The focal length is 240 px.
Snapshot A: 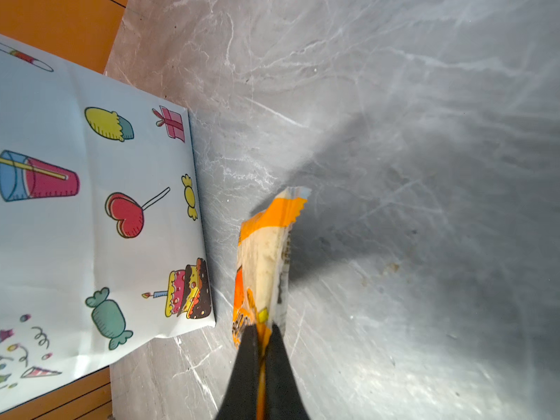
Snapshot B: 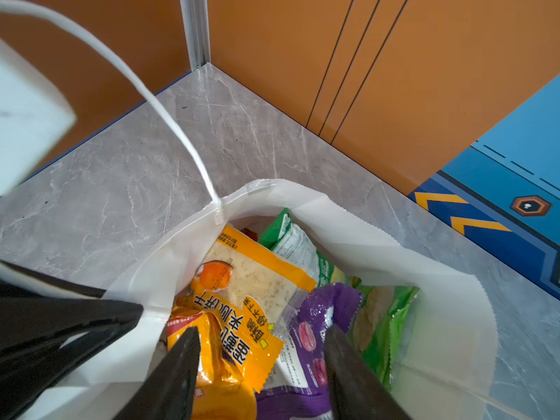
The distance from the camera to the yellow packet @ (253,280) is 180 millimetres.
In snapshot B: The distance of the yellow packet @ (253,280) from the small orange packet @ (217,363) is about 55 millimetres.
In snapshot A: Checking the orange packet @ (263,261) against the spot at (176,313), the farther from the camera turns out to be the spot at (176,313).
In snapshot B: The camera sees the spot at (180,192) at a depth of 438 millimetres.
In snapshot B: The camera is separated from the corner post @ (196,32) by 556 millimetres.
